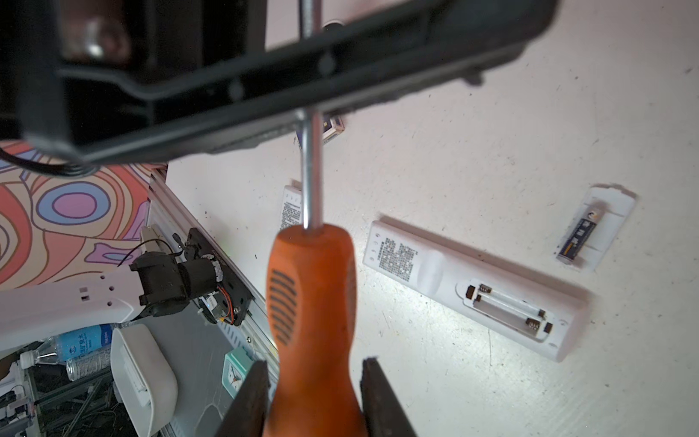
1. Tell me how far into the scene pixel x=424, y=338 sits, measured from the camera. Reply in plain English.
Approximately 31.7 cm.
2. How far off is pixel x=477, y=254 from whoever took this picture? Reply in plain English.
Somewhere near 28.3 cm.
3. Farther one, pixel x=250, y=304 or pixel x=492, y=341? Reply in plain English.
Farther: pixel x=250, y=304
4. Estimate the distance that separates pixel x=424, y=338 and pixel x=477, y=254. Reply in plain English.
Straight line: 10.1 cm.
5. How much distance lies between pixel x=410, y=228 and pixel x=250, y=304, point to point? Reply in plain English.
About 30.4 cm.
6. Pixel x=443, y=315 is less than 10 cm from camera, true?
no
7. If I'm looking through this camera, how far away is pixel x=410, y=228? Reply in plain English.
Close to 31.3 cm.
